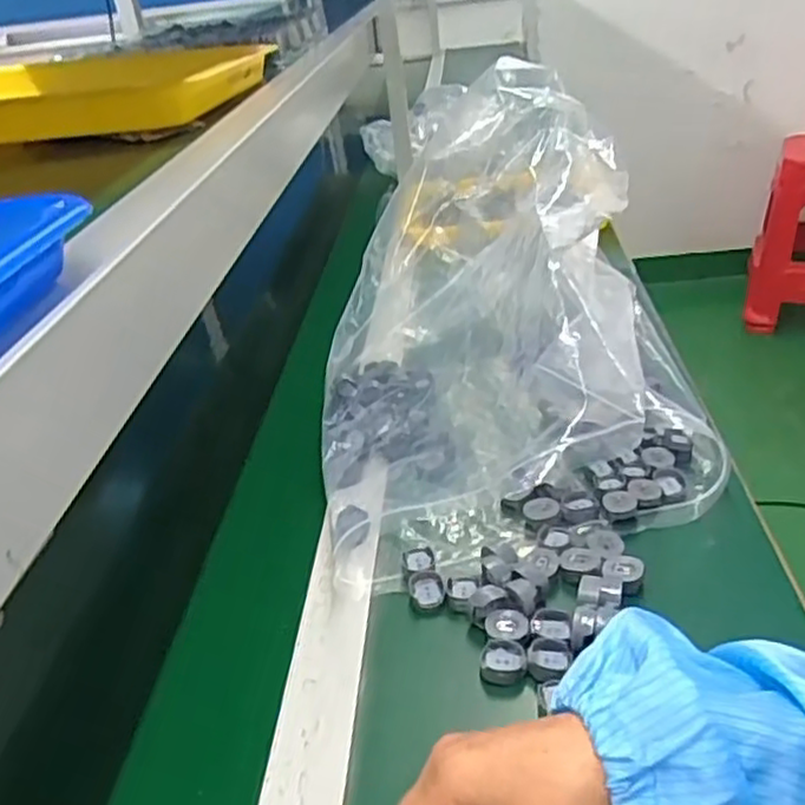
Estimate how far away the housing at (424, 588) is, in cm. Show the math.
Opposite edges: (426, 570), (426, 612)
Physical size ≈ 3.1 cm
Size in pixels = 612 - 570 = 42 px
Focal length ≈ 770 px
Depth = focal length · physical size / size in pixels = 770 · 3.1 / 42 = 56.8 cm
